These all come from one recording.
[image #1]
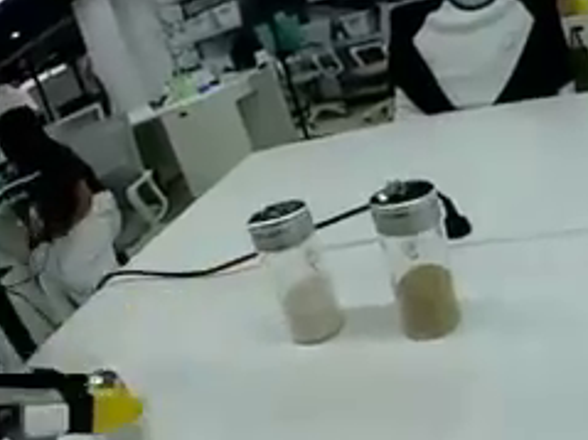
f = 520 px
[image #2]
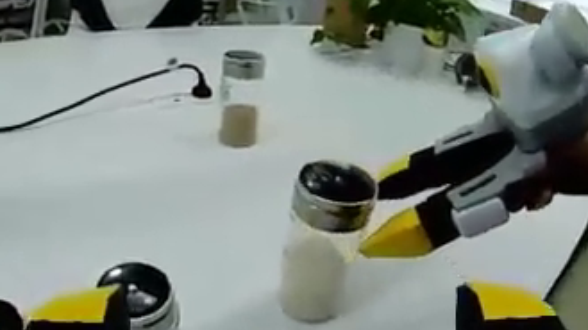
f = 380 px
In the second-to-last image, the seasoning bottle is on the right.
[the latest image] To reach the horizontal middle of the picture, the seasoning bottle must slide right.
